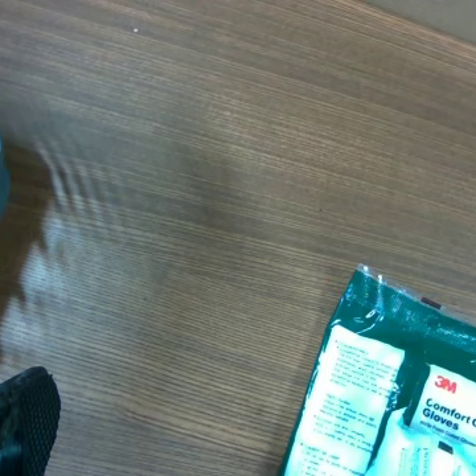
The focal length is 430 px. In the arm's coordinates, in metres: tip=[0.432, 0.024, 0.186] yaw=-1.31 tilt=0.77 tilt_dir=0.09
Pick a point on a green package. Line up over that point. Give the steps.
Green package: at (401, 414)
Where the gripper would land: (230, 377)
Gap right in the picture ≈ 0.112 m
Gap up in the picture ≈ -0.022 m
Picture right, in the arm's axes = (cos(yaw), sin(yaw)) = (cos(-1.31), sin(-1.31)) = (0.258, -0.966)
Picture up, in the arm's axes = (-sin(yaw), cos(yaw)) = (0.966, 0.258)
Move = gap right · picture right + gap up · picture up = 0.112 · (0.258, -0.966) + (-0.022) · (0.966, 0.258) = (0.008, -0.114) m
New position = tip + move = (0.432, 0.024) + (0.008, -0.114) = (0.440, -0.090) m
Distance to move = √(0.008² + (-0.114)²) = 0.114 m
Lined up to begin with (within 0.02 m)? 0.114 ≥ 0.02, so no
